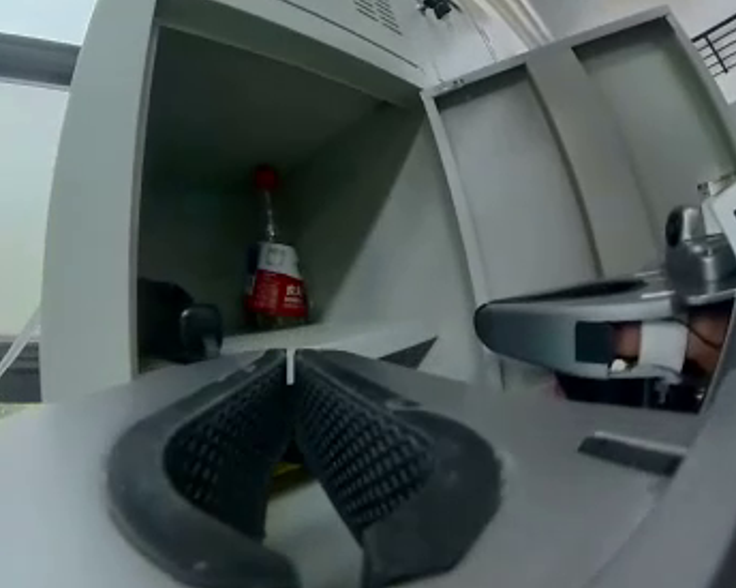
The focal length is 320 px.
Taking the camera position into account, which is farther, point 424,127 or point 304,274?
point 304,274

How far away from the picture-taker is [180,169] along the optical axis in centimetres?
38.2

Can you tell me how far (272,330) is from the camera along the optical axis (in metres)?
0.41

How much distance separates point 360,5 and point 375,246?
10.05 inches

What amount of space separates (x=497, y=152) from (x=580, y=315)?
7.14 inches

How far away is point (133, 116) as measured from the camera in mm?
93

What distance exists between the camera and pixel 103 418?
0.06 metres

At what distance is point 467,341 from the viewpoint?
0.991 feet

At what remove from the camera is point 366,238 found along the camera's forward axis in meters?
0.37

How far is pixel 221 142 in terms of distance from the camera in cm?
33.3

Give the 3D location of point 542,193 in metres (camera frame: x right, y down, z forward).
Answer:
(0.147, -0.075, 0.255)

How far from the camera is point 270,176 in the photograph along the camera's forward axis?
0.43 metres

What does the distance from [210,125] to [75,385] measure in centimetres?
31.1

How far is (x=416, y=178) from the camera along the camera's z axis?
0.32m

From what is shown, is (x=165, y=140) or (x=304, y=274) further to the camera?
(x=304, y=274)

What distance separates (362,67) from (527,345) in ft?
0.74

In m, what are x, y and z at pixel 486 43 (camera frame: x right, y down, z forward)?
(0.266, -0.470, 0.519)

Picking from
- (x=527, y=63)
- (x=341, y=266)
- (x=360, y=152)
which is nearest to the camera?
(x=527, y=63)

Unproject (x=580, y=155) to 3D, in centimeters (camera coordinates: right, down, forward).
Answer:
(17.5, -9.8, 23.1)

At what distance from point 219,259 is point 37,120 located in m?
0.70

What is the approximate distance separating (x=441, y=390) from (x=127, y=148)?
0.14m

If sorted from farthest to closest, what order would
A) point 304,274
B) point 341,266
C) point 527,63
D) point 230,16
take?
point 304,274 → point 341,266 → point 527,63 → point 230,16

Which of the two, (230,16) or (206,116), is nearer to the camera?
(230,16)
